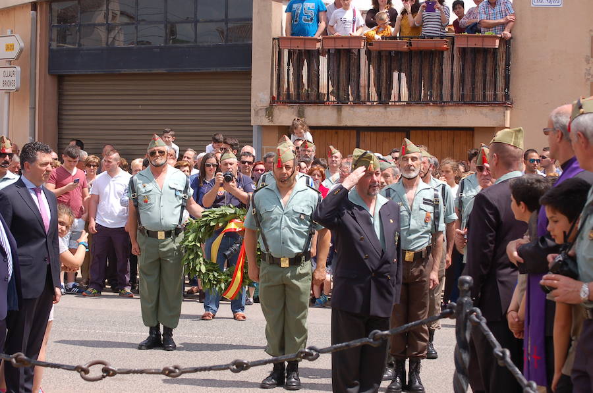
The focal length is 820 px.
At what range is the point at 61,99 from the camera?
20.7 metres

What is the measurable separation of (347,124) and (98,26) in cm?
708

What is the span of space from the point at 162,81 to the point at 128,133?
1571mm

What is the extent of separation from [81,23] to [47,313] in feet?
48.3

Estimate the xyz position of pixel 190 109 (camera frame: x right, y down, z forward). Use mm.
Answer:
(-2445, -2011, 19000)

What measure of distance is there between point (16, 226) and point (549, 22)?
12272mm

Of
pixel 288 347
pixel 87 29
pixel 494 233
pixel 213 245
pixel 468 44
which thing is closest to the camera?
pixel 494 233

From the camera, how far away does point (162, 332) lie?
9516mm

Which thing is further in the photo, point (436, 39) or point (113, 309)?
point (436, 39)

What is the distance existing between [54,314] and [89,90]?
10.6 m

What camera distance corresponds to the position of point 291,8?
53.8 ft

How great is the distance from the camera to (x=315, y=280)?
24.6 ft

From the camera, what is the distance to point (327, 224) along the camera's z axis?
661 cm

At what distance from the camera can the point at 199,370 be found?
463cm

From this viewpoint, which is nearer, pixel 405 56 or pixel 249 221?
pixel 249 221

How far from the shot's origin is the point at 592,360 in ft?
12.2

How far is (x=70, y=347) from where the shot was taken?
880 cm

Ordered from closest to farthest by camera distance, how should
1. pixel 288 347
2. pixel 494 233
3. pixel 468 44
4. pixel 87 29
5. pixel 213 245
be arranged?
pixel 494 233, pixel 288 347, pixel 213 245, pixel 468 44, pixel 87 29

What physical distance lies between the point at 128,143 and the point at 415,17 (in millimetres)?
7783

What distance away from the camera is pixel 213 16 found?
18.5m

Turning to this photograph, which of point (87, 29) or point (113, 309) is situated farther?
point (87, 29)

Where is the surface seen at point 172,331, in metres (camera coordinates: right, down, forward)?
(-1.37, 1.49, 9.08)

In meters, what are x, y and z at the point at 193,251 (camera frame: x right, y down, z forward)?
(-1.16, 0.63, 9.28)
